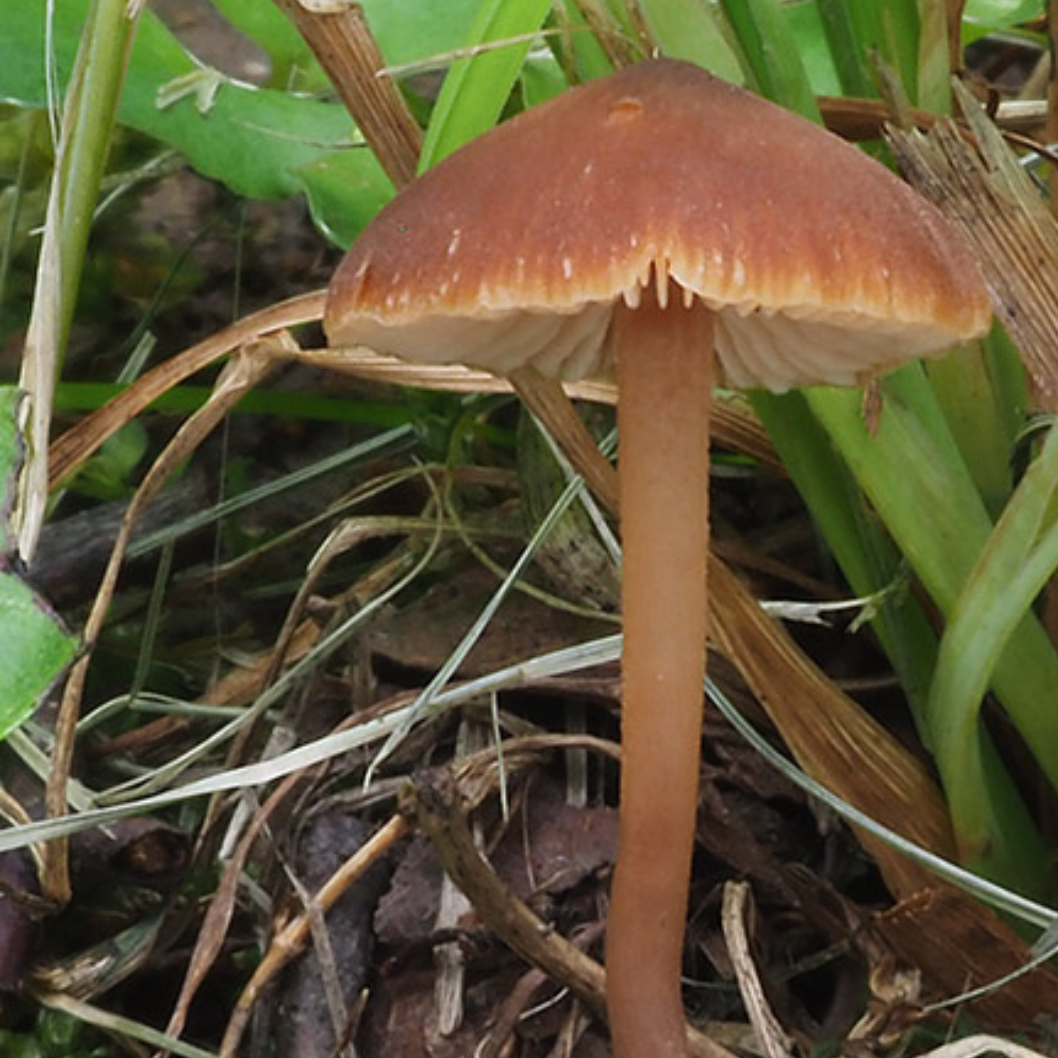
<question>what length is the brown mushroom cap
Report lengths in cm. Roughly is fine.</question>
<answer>Around 3 cm.</answer>
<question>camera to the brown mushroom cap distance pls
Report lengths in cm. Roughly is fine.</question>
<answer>Around 12 cm.</answer>
